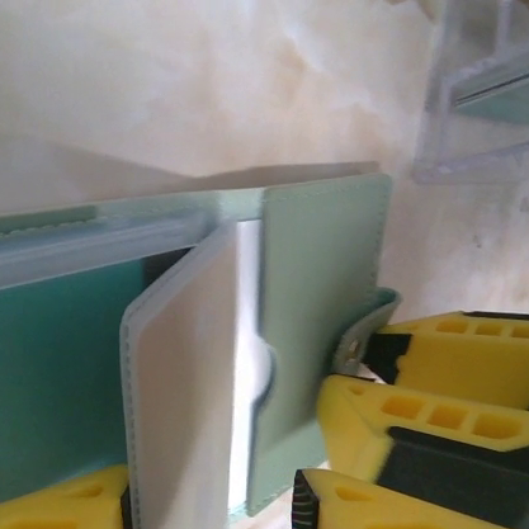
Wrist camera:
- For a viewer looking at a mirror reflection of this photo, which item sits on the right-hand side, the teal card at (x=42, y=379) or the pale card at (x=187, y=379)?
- The teal card
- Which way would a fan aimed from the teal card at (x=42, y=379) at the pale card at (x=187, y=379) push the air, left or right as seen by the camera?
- Right
